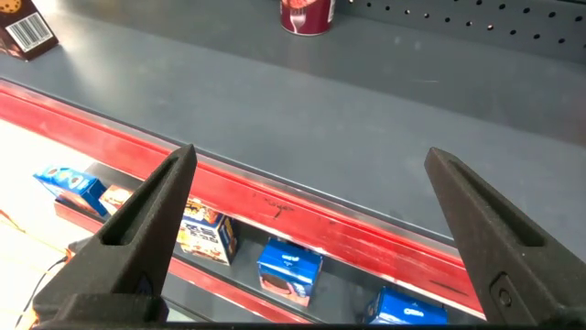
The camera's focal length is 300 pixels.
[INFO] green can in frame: NO
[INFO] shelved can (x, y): (307, 14)
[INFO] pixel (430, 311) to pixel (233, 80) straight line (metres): 0.40
